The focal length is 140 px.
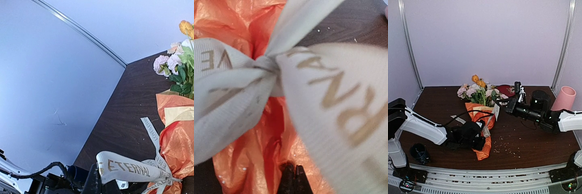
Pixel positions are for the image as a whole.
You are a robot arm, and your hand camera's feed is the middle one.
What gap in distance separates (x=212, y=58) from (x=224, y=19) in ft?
0.104

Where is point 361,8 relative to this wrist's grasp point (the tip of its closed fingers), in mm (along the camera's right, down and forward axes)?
(158, -260, 148)

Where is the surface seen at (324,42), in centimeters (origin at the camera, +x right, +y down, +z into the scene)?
(4.3, -6.9, 16.1)

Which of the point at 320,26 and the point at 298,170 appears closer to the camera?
the point at 298,170

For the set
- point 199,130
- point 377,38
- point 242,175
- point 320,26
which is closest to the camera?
point 199,130

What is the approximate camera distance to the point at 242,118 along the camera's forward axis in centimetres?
6.5

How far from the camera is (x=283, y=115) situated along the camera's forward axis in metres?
0.087

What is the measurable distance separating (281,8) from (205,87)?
76 mm

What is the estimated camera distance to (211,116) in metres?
0.053

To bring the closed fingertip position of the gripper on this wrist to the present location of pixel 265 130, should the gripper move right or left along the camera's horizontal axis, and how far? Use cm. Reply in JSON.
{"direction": "left", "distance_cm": 1.9}

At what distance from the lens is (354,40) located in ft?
0.603

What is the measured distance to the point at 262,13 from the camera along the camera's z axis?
0.083 meters

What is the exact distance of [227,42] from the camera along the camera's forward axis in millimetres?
67

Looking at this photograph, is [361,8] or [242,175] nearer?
[242,175]

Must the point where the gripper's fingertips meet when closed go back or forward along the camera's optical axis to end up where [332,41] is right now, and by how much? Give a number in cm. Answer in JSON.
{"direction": "forward", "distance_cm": 7.4}

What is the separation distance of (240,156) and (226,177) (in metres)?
0.019

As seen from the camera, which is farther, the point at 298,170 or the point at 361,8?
the point at 361,8

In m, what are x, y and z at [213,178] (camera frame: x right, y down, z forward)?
(-0.064, 0.066, 0.084)

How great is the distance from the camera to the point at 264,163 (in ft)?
0.256

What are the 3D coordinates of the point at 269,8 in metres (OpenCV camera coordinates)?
(-0.016, -0.065, 0.085)

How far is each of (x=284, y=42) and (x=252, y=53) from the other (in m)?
0.025

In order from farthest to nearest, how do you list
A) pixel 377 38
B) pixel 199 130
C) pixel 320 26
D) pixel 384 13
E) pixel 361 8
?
pixel 384 13, pixel 361 8, pixel 377 38, pixel 320 26, pixel 199 130

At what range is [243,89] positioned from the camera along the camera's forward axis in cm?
6.0

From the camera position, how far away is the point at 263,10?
0.274 ft

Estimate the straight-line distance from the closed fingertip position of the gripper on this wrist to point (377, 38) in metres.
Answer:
0.267

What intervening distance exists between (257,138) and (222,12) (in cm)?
8.5

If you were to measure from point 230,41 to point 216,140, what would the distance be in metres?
0.054
